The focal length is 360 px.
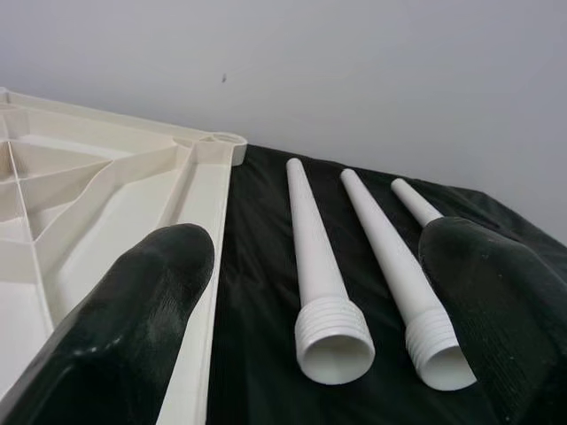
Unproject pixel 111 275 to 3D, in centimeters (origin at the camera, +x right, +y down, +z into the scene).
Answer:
(-3.4, 1.2, 6.8)

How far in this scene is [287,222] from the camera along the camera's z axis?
0.398 meters

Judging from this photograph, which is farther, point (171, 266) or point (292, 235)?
point (292, 235)

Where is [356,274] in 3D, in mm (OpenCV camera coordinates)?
(64, 60, 341)

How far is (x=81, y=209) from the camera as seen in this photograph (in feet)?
0.999

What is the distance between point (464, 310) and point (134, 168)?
38.7 cm

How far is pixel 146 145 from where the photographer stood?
459 millimetres

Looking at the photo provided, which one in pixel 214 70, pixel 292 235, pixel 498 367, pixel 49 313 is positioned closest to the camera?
pixel 498 367

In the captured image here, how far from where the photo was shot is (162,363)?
71 millimetres

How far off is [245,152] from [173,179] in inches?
6.51

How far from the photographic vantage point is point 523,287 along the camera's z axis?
0.064m

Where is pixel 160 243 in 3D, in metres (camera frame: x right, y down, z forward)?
(-0.029, 0.007, 0.081)

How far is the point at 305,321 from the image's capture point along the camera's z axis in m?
0.231

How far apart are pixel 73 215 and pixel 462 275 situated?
0.302 meters

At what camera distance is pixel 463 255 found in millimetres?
82

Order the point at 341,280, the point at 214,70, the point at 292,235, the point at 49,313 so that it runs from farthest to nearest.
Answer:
the point at 214,70 > the point at 292,235 > the point at 341,280 > the point at 49,313

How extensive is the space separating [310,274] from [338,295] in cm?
3.6

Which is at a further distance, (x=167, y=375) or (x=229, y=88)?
(x=229, y=88)

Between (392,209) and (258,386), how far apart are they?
36.4cm

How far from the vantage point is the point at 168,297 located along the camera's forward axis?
71 millimetres

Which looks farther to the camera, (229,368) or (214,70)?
(214,70)

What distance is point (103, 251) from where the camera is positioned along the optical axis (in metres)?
0.282

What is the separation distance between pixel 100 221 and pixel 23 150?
126 mm
